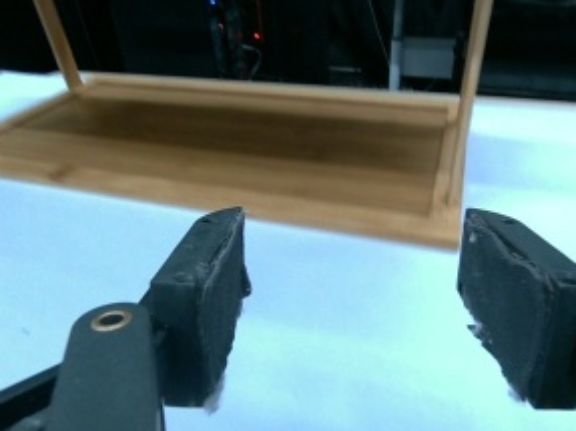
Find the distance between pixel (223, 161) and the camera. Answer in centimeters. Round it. Roughly 37 cm.
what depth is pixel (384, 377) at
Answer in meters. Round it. Pixel (384, 377) sits about 0.20 m away.
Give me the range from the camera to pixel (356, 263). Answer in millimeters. Approximately 264 mm.
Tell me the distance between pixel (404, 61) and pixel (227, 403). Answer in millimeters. It's about 1638 mm.
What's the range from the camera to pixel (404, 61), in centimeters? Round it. Pixel (404, 61) sits about 162 cm away.
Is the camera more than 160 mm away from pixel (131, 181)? Yes.
